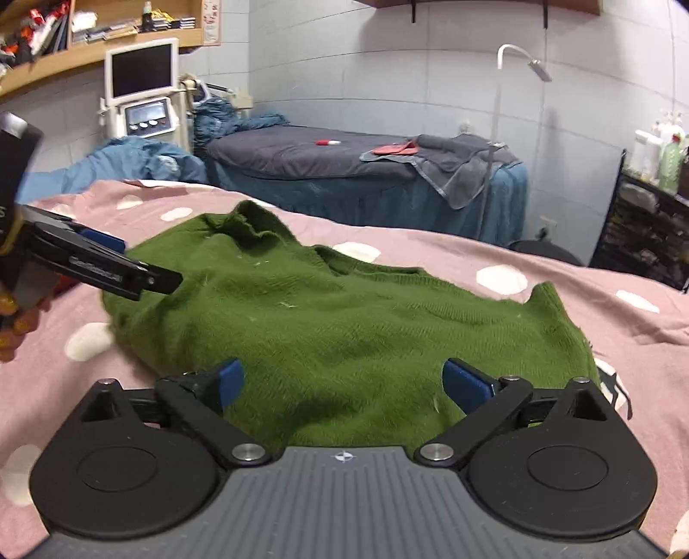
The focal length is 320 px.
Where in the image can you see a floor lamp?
(496, 118)

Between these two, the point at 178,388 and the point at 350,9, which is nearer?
the point at 178,388

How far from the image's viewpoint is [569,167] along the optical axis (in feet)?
3.43

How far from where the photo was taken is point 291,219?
555mm

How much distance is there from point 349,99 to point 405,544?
1989 millimetres

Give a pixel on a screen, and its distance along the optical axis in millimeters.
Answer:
(142, 95), 978 millimeters

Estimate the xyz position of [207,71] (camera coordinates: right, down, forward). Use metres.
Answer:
(-1.127, -1.665, 1.932)

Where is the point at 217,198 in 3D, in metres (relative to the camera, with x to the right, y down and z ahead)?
(-0.298, -0.186, 0.658)

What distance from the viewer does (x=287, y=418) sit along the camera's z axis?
16.5 cm

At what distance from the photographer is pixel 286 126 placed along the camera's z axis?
1.95m

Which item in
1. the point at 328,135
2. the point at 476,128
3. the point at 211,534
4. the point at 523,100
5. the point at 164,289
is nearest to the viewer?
the point at 211,534

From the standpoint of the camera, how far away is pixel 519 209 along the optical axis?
3.369 feet

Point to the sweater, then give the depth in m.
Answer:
(345, 327), 0.212 m

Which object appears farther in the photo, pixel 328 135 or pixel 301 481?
pixel 328 135

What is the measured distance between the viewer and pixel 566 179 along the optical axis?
1.08m

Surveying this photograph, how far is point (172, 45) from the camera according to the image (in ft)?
3.15

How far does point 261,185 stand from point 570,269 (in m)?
1.20

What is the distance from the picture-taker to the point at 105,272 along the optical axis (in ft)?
0.49

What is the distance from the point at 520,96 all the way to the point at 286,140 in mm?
1105

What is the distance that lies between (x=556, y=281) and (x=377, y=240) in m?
0.27
